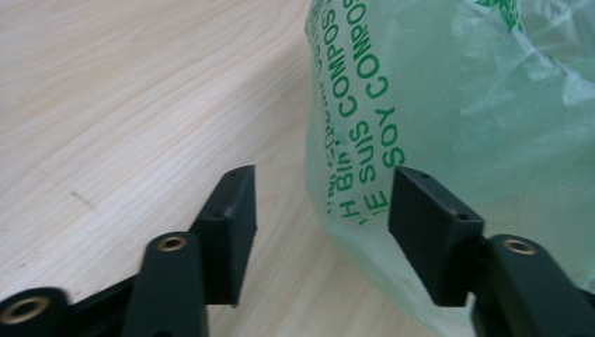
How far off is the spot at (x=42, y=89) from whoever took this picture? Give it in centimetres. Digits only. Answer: 21.9
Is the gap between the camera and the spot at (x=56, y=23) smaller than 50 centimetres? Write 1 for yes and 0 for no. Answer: 1
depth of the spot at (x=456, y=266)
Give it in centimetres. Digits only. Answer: 6.6
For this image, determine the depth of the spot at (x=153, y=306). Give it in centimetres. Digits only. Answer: 5.2
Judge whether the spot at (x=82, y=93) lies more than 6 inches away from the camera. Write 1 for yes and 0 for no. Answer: 1
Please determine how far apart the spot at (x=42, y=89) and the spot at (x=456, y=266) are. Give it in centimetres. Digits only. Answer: 27.9
